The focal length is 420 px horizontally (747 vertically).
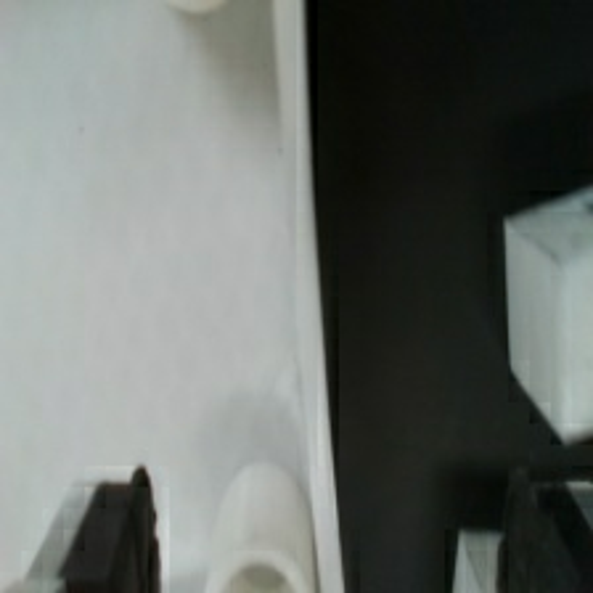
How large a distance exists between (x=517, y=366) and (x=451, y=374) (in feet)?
0.067

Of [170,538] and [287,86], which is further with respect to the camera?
[170,538]

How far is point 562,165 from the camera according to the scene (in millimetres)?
128

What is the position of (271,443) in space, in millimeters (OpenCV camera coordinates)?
(-10, 28, 139)

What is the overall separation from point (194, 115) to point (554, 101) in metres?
0.106

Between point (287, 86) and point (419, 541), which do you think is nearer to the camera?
point (287, 86)

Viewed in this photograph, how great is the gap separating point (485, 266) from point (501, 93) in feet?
0.097

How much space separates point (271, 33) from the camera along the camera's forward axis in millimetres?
118

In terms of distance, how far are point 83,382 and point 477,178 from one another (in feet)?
0.421

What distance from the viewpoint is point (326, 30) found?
119 millimetres

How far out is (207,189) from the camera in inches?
4.89

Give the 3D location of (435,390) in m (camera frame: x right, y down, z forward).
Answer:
(0.045, 0.018, 0.139)

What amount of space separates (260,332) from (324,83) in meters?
0.047

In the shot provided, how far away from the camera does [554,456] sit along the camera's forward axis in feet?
0.471

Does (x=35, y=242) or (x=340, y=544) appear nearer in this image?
(x=35, y=242)

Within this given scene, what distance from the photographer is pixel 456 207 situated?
129mm

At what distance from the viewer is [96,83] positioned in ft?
0.389

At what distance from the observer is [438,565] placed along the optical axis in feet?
0.493

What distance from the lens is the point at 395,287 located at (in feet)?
0.436

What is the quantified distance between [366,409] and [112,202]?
0.087 meters

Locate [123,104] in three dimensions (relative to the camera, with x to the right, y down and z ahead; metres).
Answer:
(-0.051, -0.030, 0.120)
